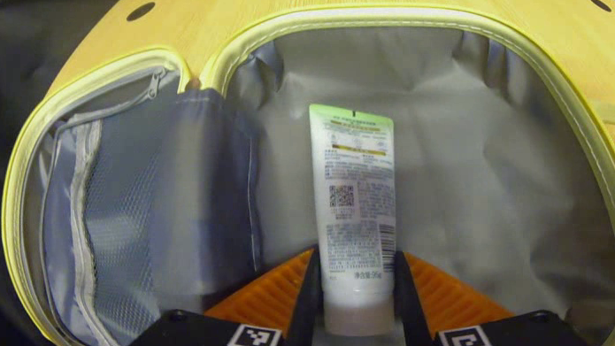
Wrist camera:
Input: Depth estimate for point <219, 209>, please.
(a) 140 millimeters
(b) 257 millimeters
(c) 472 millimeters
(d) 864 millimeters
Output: (a)
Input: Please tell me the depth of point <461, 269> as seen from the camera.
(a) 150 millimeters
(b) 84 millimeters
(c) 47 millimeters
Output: (a)
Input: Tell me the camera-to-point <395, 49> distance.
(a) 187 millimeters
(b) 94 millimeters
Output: (a)
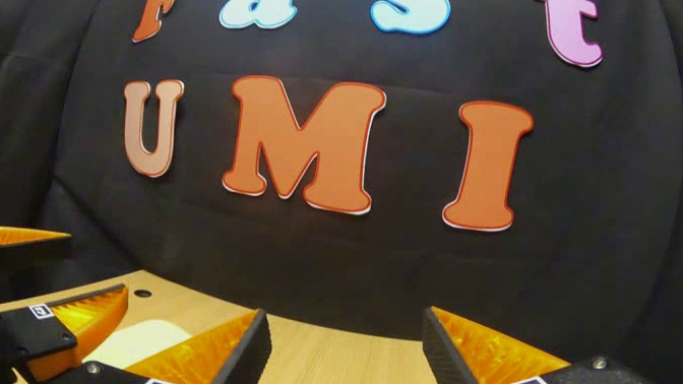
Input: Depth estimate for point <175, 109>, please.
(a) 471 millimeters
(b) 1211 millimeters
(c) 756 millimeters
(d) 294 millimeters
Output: (c)
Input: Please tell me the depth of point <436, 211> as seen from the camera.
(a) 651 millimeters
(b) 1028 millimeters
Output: (a)
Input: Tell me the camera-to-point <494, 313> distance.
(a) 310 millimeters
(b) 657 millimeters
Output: (b)
